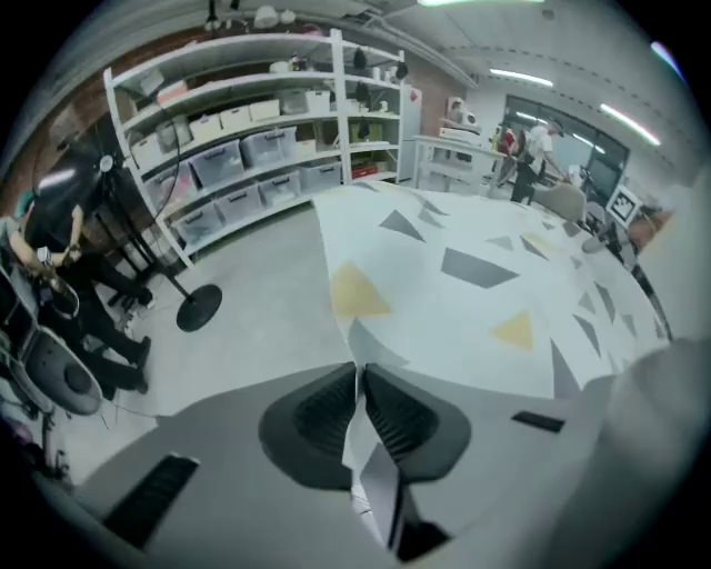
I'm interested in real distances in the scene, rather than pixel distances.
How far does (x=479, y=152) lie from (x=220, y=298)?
1986 millimetres

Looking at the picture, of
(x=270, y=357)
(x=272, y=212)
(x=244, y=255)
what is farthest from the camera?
(x=272, y=212)

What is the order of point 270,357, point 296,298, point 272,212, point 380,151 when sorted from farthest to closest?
point 380,151 → point 272,212 → point 296,298 → point 270,357

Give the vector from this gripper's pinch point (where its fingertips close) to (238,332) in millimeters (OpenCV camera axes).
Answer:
(-710, 234, 729)

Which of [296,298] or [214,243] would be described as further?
[214,243]

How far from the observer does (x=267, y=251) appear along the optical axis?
4.376 feet

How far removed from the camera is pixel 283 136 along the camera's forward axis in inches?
42.63

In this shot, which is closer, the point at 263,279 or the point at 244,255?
the point at 263,279

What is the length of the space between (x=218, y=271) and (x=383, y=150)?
279.5 centimetres

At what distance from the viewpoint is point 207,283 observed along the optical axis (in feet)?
3.598

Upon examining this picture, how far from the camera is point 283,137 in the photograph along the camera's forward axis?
1.105 metres

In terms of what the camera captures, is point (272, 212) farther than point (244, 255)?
Yes

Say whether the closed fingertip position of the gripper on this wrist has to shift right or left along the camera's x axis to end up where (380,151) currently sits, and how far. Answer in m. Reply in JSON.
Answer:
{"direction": "right", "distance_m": 0.347}

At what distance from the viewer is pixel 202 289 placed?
1010 mm

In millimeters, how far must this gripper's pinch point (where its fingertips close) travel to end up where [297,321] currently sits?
881

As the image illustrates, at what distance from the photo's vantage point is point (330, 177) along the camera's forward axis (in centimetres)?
172.4

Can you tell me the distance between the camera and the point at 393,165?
7.543 feet

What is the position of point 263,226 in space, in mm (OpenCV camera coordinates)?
(-1035, -632, 1645)

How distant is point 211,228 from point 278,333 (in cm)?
131.4

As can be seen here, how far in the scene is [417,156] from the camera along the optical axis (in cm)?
113.2

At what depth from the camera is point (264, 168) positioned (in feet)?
4.136

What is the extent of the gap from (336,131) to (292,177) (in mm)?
1153

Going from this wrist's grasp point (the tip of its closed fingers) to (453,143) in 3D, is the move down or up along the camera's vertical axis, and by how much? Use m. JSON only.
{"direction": "up", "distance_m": 1.006}

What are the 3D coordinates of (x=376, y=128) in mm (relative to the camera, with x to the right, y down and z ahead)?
(247, -2202, 1867)

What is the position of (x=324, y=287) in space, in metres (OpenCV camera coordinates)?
(-0.216, 0.022, 1.065)

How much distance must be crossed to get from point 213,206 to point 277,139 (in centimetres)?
81.7

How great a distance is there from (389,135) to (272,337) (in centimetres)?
290.5
